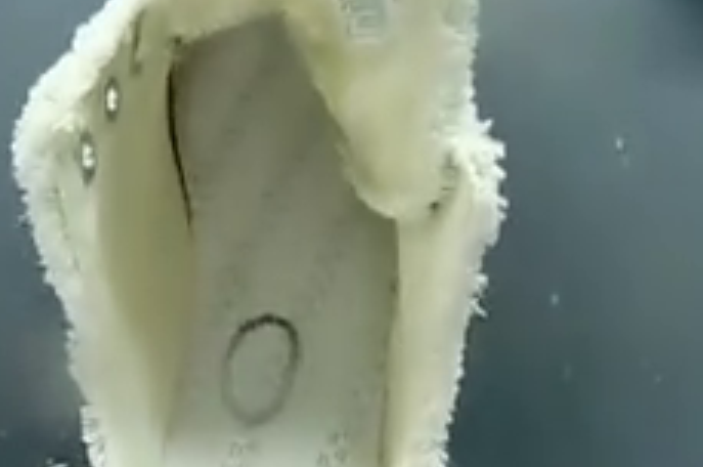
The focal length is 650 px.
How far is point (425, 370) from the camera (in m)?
0.129
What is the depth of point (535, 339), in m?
0.210
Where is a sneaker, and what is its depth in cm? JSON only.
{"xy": [274, 247], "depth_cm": 20.3}
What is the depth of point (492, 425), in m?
0.199
